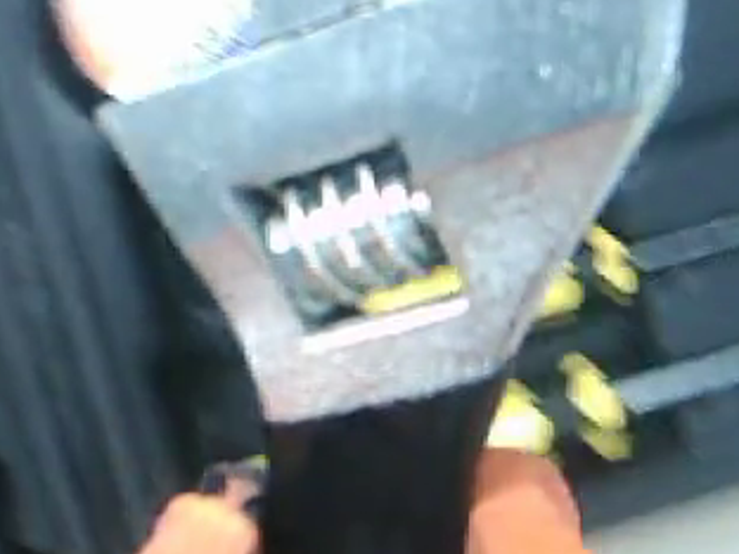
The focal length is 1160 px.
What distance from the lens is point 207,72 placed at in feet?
0.328

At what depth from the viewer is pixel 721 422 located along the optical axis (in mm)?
229

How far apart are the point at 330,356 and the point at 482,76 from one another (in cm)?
3.0

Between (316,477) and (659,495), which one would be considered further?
(659,495)

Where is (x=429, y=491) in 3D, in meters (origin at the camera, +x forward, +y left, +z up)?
(0.110, -0.006, -0.020)

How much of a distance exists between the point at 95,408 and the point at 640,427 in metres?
0.105

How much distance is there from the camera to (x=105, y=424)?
222mm

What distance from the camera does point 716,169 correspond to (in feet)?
0.742

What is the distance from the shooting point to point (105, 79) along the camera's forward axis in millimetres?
216

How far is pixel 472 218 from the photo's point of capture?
100mm

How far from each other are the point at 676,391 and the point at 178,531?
0.152m

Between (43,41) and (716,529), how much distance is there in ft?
0.562

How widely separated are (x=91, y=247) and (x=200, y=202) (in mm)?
121

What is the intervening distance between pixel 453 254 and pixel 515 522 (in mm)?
24

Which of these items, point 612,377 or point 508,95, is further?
point 612,377

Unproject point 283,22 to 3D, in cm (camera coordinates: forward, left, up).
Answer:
(9.8, 0.7, 2.2)

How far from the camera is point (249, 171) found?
0.103 metres

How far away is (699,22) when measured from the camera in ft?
0.718

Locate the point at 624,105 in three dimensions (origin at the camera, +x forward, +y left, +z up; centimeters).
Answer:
(9.4, -2.1, 1.4)

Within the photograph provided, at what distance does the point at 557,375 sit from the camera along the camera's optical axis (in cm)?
23.1

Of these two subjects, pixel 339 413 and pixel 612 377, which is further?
pixel 612 377
